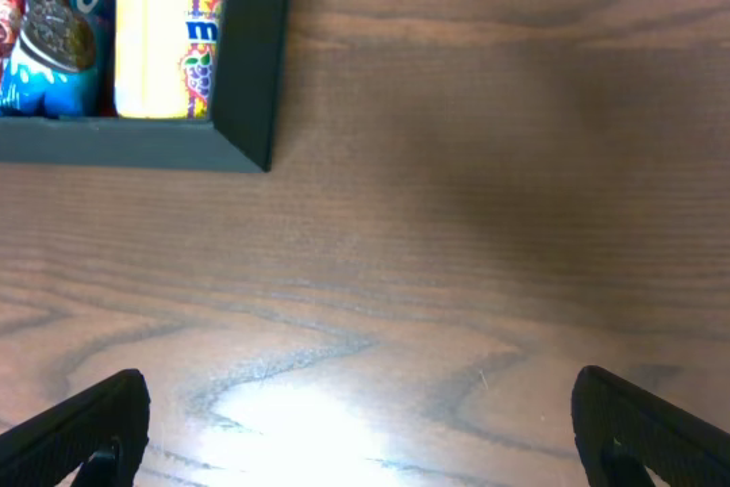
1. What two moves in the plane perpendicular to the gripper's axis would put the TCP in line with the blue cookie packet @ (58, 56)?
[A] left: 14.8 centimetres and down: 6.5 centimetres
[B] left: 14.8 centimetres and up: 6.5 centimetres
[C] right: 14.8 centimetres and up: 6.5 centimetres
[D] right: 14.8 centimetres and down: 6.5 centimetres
B
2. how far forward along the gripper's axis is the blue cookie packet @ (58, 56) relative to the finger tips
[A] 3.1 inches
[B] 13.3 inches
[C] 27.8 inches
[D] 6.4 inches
D
